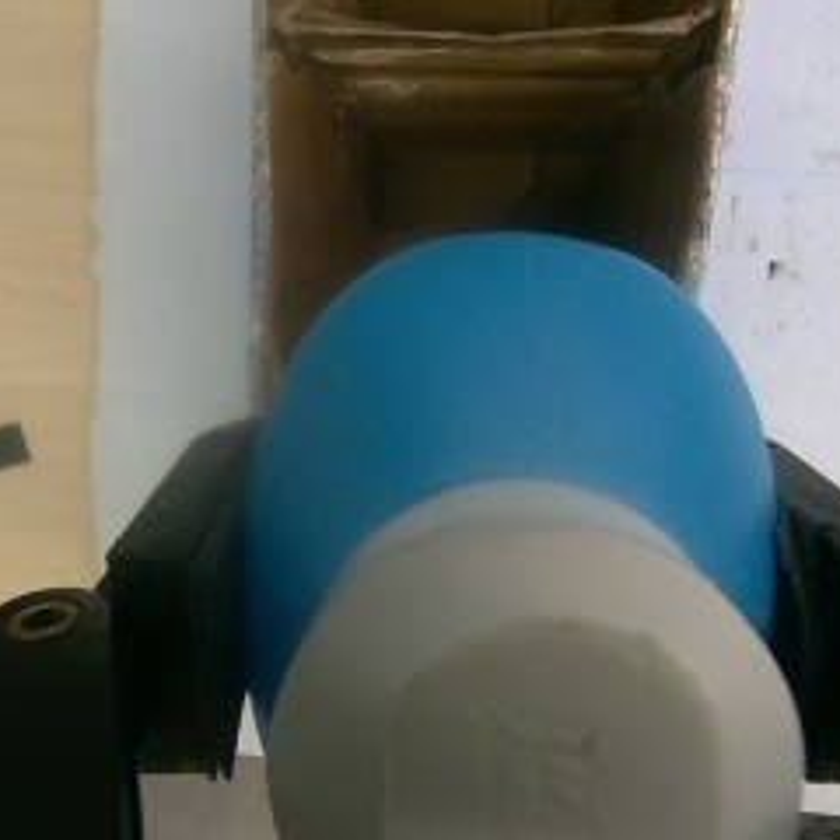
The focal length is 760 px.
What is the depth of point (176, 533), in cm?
7.6
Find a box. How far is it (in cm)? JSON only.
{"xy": [467, 113], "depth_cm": 25.4}
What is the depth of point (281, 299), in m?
0.19
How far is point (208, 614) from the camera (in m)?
0.07
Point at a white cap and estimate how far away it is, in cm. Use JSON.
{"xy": [537, 691], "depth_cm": 5.2}
